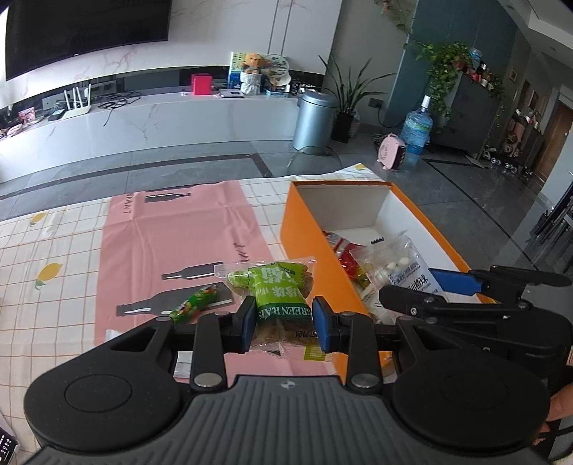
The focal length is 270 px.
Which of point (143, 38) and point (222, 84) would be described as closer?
point (143, 38)

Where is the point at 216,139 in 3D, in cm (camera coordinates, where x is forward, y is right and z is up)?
(164.0, -47.1, 66.4)

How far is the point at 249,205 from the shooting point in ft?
1.74

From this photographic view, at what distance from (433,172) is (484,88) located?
1.46 metres

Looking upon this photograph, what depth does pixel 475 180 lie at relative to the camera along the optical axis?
2241 mm

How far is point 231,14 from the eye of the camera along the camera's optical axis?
4.094 feet

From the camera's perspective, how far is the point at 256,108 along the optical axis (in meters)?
1.60

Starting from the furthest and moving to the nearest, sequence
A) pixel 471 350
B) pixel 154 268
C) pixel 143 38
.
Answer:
pixel 143 38 → pixel 154 268 → pixel 471 350

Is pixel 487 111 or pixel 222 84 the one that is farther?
pixel 487 111

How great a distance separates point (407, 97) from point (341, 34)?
3.270 ft

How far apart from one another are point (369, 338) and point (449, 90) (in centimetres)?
293.4

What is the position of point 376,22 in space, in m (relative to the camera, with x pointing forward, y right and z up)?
(1.573, 0.731, 1.799)

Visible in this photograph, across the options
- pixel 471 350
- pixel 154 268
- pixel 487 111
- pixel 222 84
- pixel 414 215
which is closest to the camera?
pixel 471 350

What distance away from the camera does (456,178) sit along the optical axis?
2.12 m

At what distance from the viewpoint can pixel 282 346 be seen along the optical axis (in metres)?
0.13

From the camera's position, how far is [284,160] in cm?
163.2

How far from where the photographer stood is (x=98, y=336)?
277mm

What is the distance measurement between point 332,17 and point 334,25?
7.4cm

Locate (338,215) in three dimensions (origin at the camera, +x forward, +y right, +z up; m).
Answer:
(0.491, 0.094, 0.045)

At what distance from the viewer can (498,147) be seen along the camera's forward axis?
3.13 metres

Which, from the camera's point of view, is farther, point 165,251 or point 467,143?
point 467,143

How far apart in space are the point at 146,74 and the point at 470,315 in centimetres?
200.1

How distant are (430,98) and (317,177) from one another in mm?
2108
